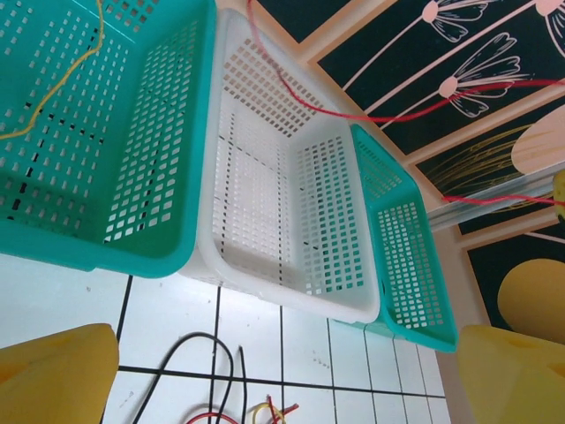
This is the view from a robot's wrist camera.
Q: depth from camera for point <481, 269>
[m] Answer in JSON.
A: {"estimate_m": 0.827}
Q: 1 metre: is point <503, 199> farther than that from the camera? Answer in JSON.
A: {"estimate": false}
Q: Need depth of point <530, 119> from the camera. [m] Answer in JSON.
A: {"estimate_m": 0.655}
Q: Can you tell me which is farther away, point <327, 176> or point <171, 34>? Answer in JSON.
A: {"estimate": "point <327, 176>"}
